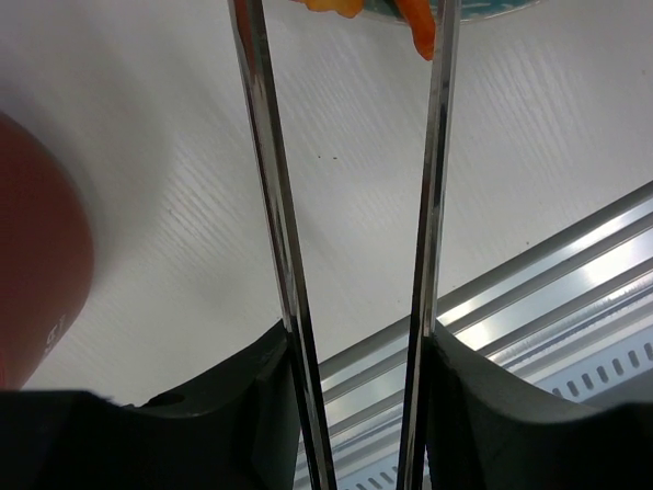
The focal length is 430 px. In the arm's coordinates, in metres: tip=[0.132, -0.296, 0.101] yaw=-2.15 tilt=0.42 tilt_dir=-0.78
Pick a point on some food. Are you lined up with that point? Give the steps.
Food: pixel (424, 43)
Going straight down, the gripper lands at: (345, 224)
Offset right in the picture ≈ 0.030 m
Offset up in the picture ≈ 0.086 m
Picture right, in the arm's axes = (cos(yaw), sin(yaw)) = (cos(-2.15), sin(-2.15)) = (-0.547, -0.837)
Picture up, in the arm's axes = (-sin(yaw), cos(yaw)) = (0.837, -0.547)
Move = offset right × picture right + offset up × picture up = 0.030 × (-0.547, -0.837) + 0.086 × (0.837, -0.547) = (0.056, -0.072) m
Target = tip + move = (0.132, -0.296) + (0.056, -0.072) = (0.188, -0.368) m
Length of the move = √(0.056² + (-0.072)²) = 0.091 m
Lined up (within 0.02 m)? 0.091 ≥ 0.02, so no
